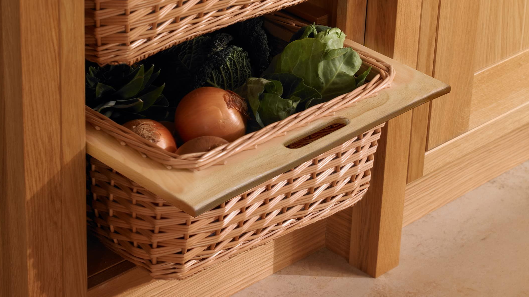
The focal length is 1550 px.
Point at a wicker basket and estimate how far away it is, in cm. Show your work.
Pixel: (262, 134)
Opposite edges: (124, 145), (392, 73)
Size in the image = √((392 - 124)² + (145 - 73)²) = 278 px
True size ≈ 34.9 cm
Depth = focal length · true size / size in the image = 1550 · 34.9 / 278 = 194.6 cm
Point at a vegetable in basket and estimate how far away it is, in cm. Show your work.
Pixel: (304, 75)
Opposite edges: (250, 107), (352, 48)
Size in the image = √((352 - 250)² + (107 - 48)²) = 118 px
True size ≈ 15.7 cm
Depth = focal length · true size / size in the image = 1550 · 15.7 / 118 = 206.2 cm
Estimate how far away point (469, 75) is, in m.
2.36
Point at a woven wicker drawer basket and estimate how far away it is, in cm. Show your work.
Pixel: (229, 219)
Opposite edges: (99, 237), (367, 181)
Size in the image = √((367 - 99)² + (237 - 181)²) = 274 px
True size ≈ 35.2 cm
Depth = focal length · true size / size in the image = 1550 · 35.2 / 274 = 199.1 cm
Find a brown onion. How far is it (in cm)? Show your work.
Pixel: (211, 114)
Opposite edges: (174, 116), (246, 113)
Size in the image = √((246 - 174)² + (116 - 113)²) = 72 px
True size ≈ 9.4 cm
Depth = focal length · true size / size in the image = 1550 · 9.4 / 72 = 202.4 cm
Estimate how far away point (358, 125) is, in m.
1.97
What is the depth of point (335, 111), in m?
2.00
